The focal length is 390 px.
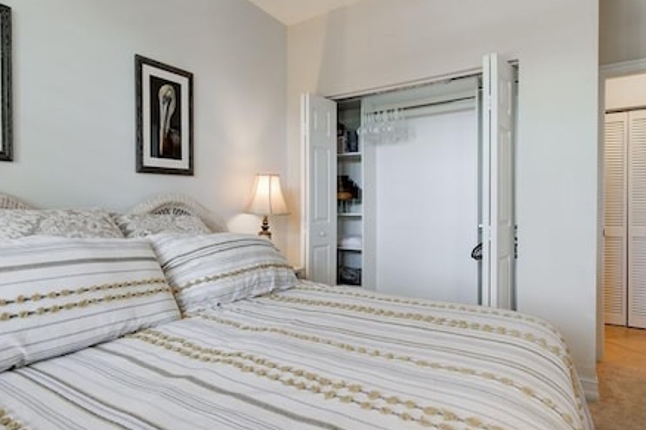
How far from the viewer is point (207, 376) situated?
2.98 feet

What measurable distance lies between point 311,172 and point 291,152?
0.46 meters

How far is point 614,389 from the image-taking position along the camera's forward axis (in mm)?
2642

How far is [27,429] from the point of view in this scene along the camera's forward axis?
655 millimetres

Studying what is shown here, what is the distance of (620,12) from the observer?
9.60 ft

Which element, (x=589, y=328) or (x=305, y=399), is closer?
(x=305, y=399)

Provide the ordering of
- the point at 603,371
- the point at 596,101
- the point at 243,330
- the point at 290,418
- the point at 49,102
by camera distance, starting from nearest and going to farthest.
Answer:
1. the point at 290,418
2. the point at 243,330
3. the point at 49,102
4. the point at 596,101
5. the point at 603,371

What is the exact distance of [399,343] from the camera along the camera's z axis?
118 cm

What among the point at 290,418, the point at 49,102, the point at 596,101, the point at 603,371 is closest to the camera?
the point at 290,418

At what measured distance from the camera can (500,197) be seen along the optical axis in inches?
98.1

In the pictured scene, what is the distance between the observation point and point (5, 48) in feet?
5.10

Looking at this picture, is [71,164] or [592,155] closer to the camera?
[71,164]

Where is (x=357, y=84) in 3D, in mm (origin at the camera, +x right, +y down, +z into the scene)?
(250, -1044, 3199)

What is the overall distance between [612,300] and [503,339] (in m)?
3.59

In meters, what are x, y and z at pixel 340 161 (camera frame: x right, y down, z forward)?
(0.16, -0.56, 4.17)

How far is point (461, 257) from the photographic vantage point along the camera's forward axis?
11.5 ft

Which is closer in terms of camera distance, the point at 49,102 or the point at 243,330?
the point at 243,330

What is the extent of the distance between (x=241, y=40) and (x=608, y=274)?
13.0ft

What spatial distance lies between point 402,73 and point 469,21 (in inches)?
20.5

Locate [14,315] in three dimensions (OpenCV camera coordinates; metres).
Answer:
(-0.78, 0.25, 0.91)

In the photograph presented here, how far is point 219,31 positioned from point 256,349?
8.01 feet

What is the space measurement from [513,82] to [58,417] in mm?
3011

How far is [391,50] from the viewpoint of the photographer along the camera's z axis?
3071 mm
